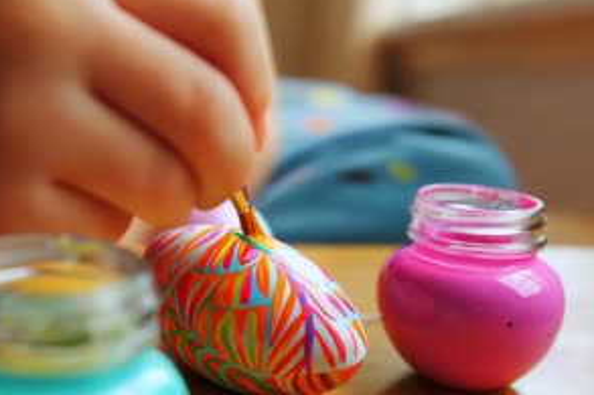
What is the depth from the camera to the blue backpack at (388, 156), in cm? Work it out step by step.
Edge pixels: (279, 139), (516, 187)
Real span across the line of sight ≈ 21.5 cm
Span in the image = √((516 − 279)² + (187 − 139)²) = 242 px
Focal length ≈ 910 px
Depth = focal length × real span / span in the image = 910 × 21.5 / 242 = 80.8 cm
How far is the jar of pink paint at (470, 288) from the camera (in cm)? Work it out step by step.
Edge pixels: (467, 184), (469, 390)
Real span across the line of sight ≈ 6.9 cm
Span in the image = √((469 − 467)² + (390 − 184)²) = 206 px
Depth = focal length × real span / span in the image = 910 × 6.9 / 206 = 30.5 cm
